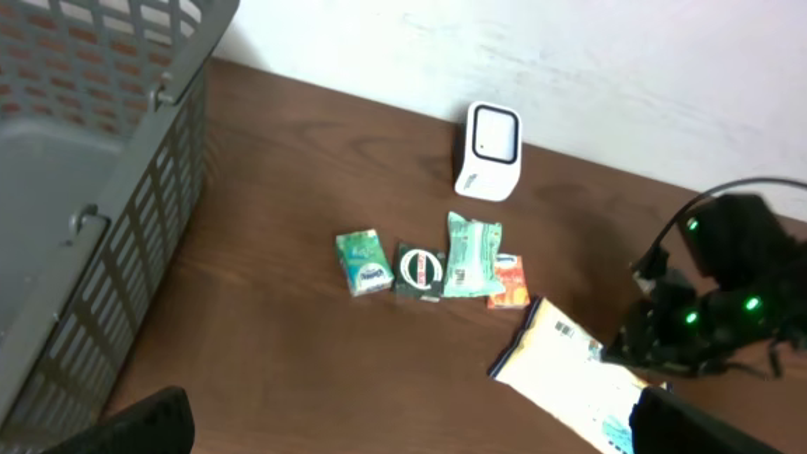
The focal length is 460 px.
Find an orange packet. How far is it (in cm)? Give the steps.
Pixel: (512, 299)
Endpoints: (508, 255), (508, 307)
Apparent span = 307 − 255 = 52 px
Actual span ≈ 7.1 cm
Depth = focal length × actual span / apparent span = 460 × 7.1 / 52 = 62.8 cm
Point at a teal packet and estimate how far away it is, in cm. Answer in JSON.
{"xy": [471, 280], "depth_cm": 57.6}
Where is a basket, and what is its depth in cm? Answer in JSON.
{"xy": [83, 79], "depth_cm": 47.4}
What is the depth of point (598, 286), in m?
0.683
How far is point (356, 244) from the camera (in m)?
0.560
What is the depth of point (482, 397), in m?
0.546
